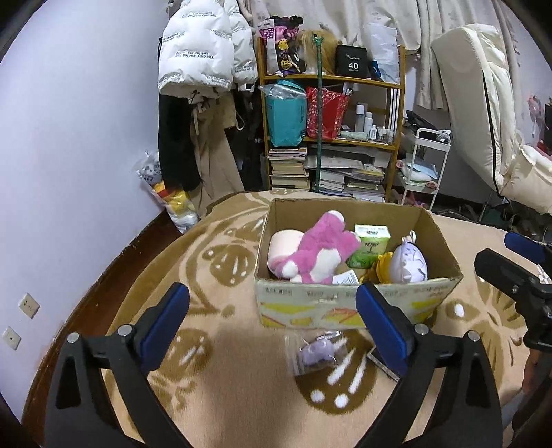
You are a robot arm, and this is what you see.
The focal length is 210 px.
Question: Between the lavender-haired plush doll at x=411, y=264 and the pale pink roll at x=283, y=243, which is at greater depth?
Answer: the pale pink roll

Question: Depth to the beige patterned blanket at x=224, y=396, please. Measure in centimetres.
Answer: 18.5 cm

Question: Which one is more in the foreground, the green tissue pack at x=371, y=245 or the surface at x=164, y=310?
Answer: the surface at x=164, y=310

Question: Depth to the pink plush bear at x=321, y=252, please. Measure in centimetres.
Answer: 22.5 cm

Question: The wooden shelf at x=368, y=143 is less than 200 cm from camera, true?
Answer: yep

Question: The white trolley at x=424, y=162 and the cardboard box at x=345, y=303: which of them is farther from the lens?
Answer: the white trolley

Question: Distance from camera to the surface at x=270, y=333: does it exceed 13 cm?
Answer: yep

